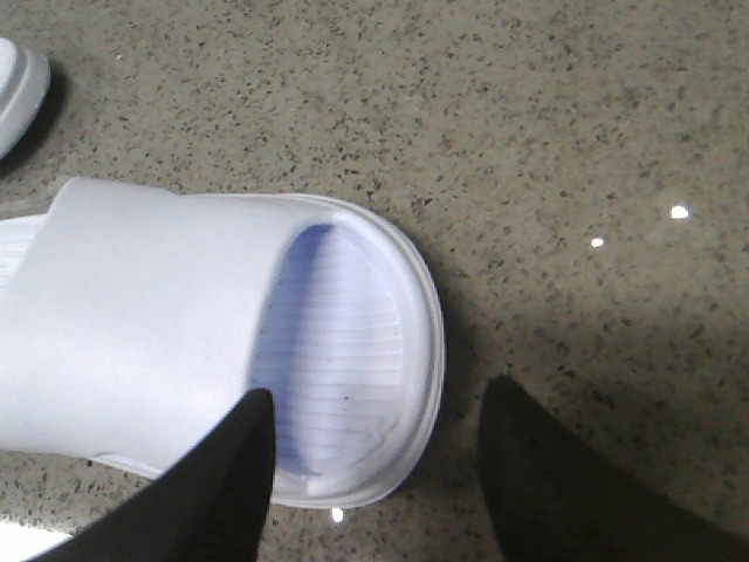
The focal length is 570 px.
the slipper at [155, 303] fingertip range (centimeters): 8.2
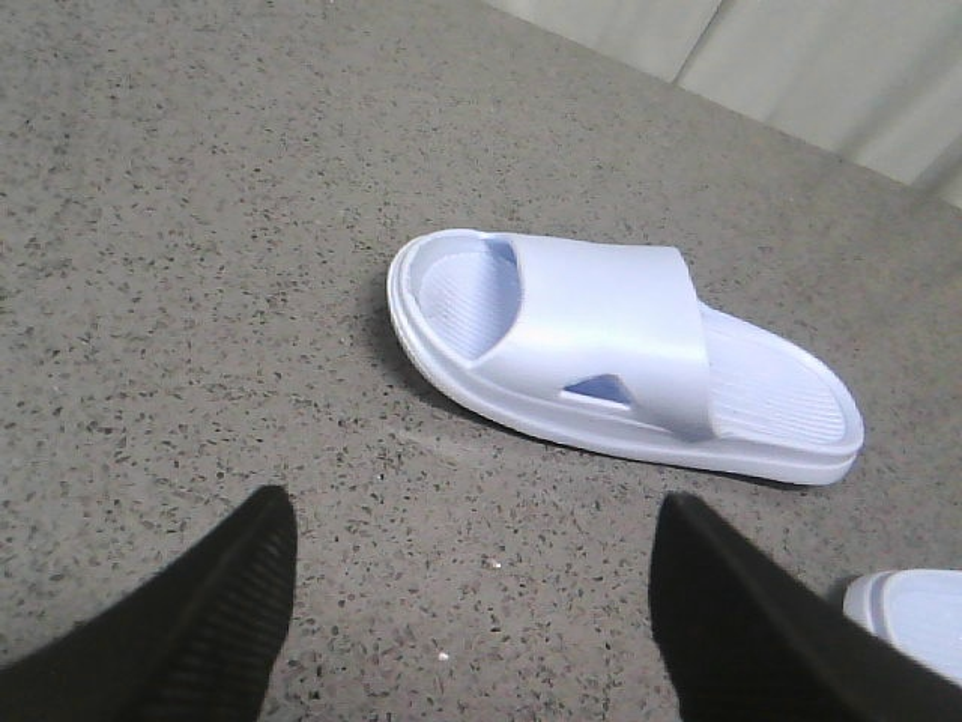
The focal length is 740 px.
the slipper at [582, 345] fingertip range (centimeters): 17.0
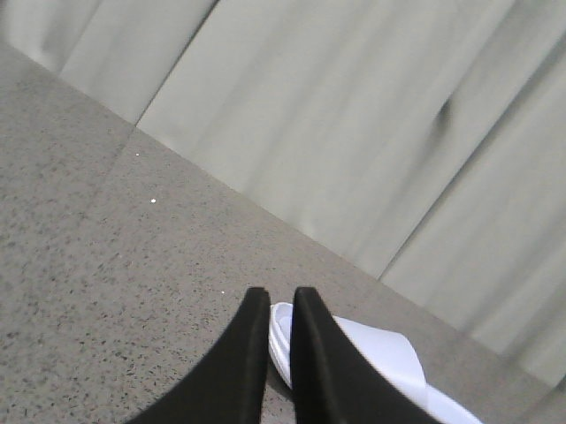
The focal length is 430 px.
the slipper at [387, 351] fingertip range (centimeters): 25.4
